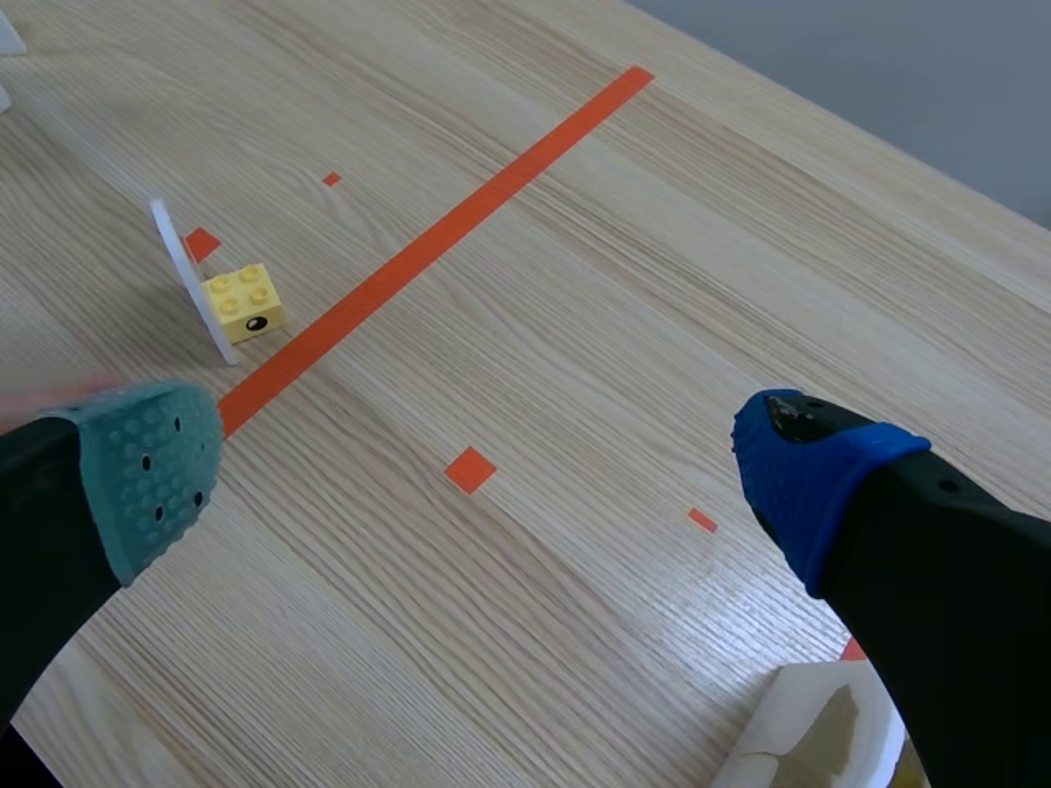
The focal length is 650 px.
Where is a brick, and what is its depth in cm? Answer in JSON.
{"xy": [242, 297], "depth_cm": 33.8}
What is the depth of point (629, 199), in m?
0.42
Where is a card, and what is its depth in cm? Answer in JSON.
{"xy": [189, 279], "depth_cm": 31.9}
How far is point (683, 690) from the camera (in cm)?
28.9
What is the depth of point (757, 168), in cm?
44.4
